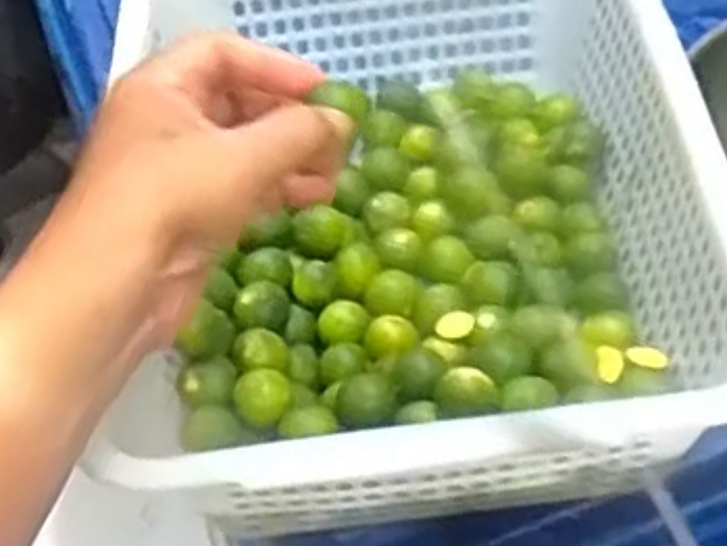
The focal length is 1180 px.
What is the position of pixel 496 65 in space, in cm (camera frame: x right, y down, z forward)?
(7.7, -11.9, 68.0)

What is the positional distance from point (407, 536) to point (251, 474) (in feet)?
0.331

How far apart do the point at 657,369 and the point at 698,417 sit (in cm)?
7.1

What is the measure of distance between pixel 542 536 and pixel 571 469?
0.059 m

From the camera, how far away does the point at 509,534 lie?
1.613 feet

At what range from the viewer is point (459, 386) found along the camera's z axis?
47.6 centimetres

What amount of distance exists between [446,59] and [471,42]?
1.7 centimetres

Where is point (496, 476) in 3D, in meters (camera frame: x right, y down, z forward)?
(0.052, 0.079, 0.460)

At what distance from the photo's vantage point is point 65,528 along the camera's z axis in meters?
1.134

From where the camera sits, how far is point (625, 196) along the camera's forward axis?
22.80 inches

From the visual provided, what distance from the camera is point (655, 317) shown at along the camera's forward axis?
0.533 metres

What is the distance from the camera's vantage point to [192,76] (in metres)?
0.438

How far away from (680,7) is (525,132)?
19.8 centimetres

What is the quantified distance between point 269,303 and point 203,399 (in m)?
0.060

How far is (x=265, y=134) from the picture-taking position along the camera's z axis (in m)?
0.416

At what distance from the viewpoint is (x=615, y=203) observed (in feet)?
1.920

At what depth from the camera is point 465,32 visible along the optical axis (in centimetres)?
67.3

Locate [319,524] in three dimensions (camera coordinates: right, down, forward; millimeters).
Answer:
(-17, 102, 481)
